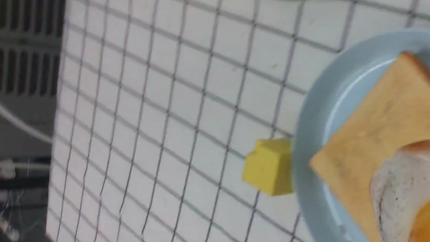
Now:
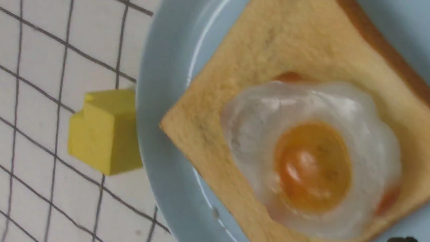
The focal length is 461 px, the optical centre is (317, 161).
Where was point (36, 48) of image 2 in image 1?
[213, 111]
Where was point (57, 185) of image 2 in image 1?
[218, 207]
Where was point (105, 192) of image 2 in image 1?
[256, 213]
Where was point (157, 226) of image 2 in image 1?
[295, 240]
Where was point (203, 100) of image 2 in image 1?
[341, 147]
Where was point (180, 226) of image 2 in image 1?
[317, 237]
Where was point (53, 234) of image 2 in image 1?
out of view
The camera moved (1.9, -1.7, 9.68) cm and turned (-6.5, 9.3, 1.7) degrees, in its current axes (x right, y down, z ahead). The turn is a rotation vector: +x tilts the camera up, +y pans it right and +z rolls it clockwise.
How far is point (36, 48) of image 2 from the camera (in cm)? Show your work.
Same point in image 1: (213, 111)
Lens distortion: small
Without the rotation = (213, 111) rotated by (6.5, -9.3, -1.7) degrees = (125, 57)
Shift in x = 125 − 36 = 89 px
Pixels from centre = 125 − 317 = -192 px
Depth = (focal length × move right − pixels from centre × move ahead) / shift = (461 × 1.9 − (-192) × 9.68) / 89 = (875.9 − (-1858.56)) / 89 = 2734.46 / 89 = 30.7 cm
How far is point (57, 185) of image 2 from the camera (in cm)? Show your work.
Same point in image 1: (218, 207)
Lens distortion: small
Without the rotation = (218, 207) rotated by (6.5, -9.3, -1.7) degrees = (138, 160)
Shift in x = 138 − 57 = 81 px
Pixels from centre = 138 − 317 = -179 px
Depth = (focal length × move right − pixels from centre × move ahead) / shift = (461 × 1.9 − (-179) × 9.68) / 81 = (875.9 − (-1732.72)) / 81 = 2608.62 / 81 = 32.2 cm
